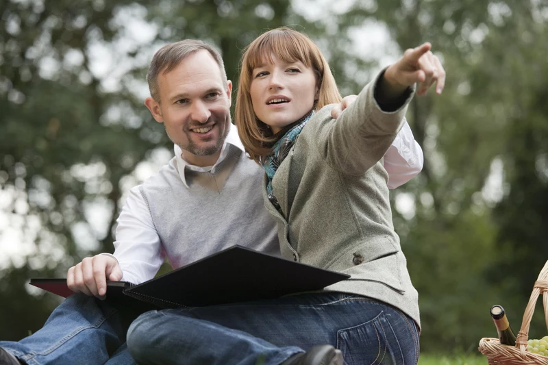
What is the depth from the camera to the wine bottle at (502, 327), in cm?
254.5
